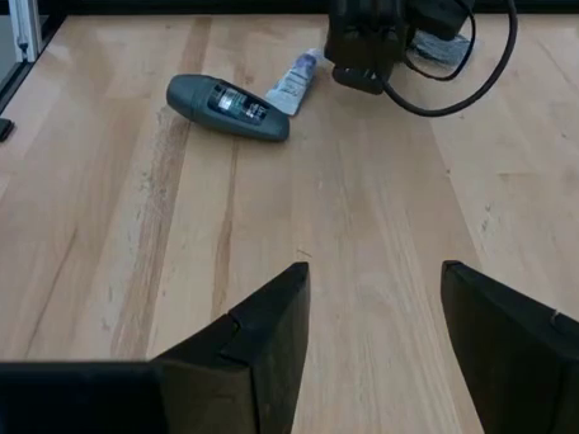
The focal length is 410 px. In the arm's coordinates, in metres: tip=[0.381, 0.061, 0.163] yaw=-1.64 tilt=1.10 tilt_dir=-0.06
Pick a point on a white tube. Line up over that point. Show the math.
White tube: pixel (296, 80)
Going straight down, the gripper lands: below the picture
Gap right in the picture ≈ -0.053 m
Gap up in the picture ≈ 0.327 m
Picture right, in the arm's axes = (cos(yaw), sin(yaw)) = (cos(-1.64), sin(-1.64)) = (-0.069, -0.998)
Picture up, in the arm's axes = (-sin(yaw), cos(yaw)) = (0.998, -0.069)
Move = gap right × picture right + gap up × picture up = -0.053 × (-0.069, -0.998) + 0.327 × (0.998, -0.069) = (0.330, 0.030) m
Goal = tip + move = (0.381, 0.061) + (0.330, 0.030) = (0.711, 0.091) m
Distance to move = √(0.330² + 0.030²) = 0.331 m
Lined up before moving (within 0.02 m)? 0.331 ≥ 0.02, so no
